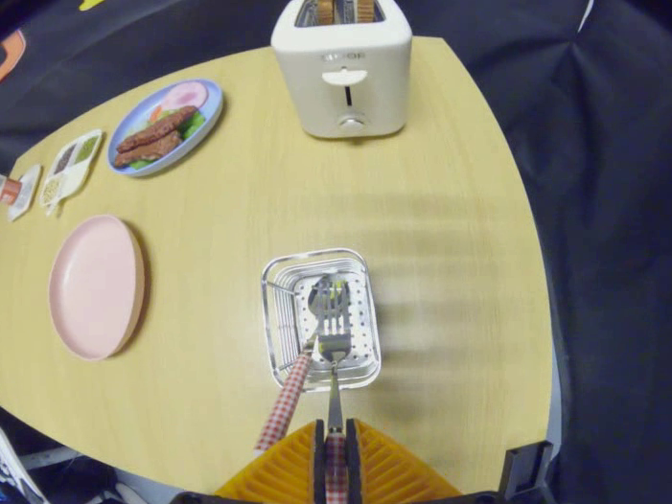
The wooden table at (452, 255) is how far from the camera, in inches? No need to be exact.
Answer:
About 12 in.
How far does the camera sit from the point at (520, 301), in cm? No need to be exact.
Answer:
About 29 cm.
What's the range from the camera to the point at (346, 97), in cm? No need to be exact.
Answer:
About 27 cm.
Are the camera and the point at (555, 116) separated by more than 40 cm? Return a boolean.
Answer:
True
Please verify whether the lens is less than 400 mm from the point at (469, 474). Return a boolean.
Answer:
True
